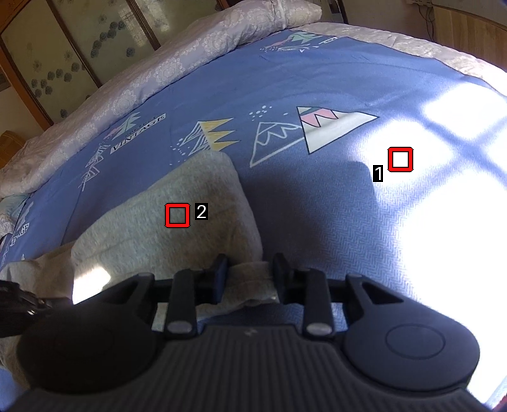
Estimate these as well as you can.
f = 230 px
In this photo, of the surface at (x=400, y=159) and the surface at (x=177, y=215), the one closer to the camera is the surface at (x=177, y=215).
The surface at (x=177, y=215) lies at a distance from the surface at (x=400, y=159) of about 190mm.
